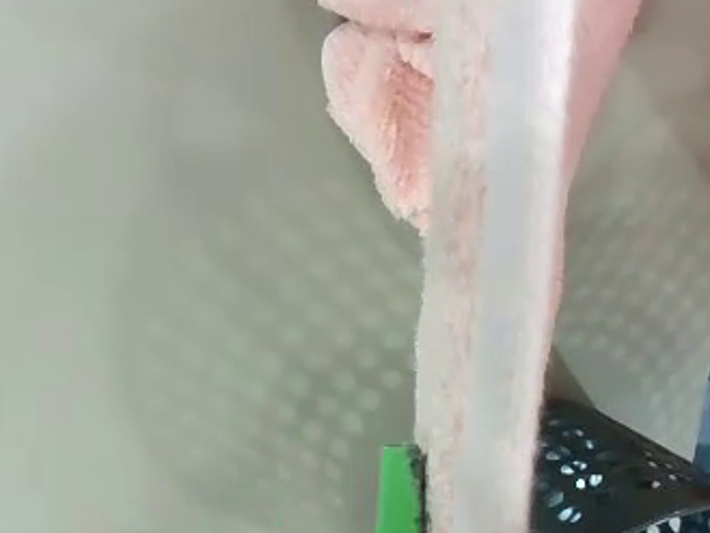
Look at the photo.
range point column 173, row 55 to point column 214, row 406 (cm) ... 22.0
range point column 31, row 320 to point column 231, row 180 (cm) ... 15.2
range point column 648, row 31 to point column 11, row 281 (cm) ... 44.3
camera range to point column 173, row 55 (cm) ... 43.7
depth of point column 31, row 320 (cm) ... 45.5
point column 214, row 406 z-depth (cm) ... 49.3
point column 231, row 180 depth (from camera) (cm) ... 46.1
